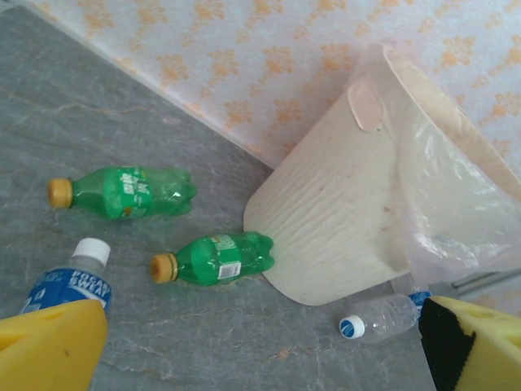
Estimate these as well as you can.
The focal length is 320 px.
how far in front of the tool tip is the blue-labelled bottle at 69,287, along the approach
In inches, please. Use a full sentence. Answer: Depth-wise, along the approach, the blue-labelled bottle at 69,287 lies in front of the fingers by 5.0in.
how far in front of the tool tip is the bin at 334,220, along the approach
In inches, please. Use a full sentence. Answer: Depth-wise, along the approach, the bin at 334,220 lies in front of the fingers by 9.8in.
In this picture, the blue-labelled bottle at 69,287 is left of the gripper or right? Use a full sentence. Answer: Compared with the jaws, the blue-labelled bottle at 69,287 is off to the left.
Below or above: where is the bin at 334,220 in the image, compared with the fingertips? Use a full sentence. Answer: In the image, the bin at 334,220 is above the fingertips.
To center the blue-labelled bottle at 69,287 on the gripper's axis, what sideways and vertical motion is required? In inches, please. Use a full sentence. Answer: The in-plane displacement from the gripper axis to the blue-labelled bottle at 69,287 amounts to 6.1in to the left and 4.1in down.
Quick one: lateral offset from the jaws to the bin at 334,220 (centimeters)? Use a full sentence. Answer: The lateral offset of the bin at 334,220 from the gripper fingertips is 8.4cm to the right.
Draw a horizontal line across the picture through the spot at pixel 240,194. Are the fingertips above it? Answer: No.
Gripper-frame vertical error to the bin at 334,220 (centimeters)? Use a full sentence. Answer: The TCP, moving up or down in the tool frame to center on the bin at 334,220, needs to go 11.2cm down.
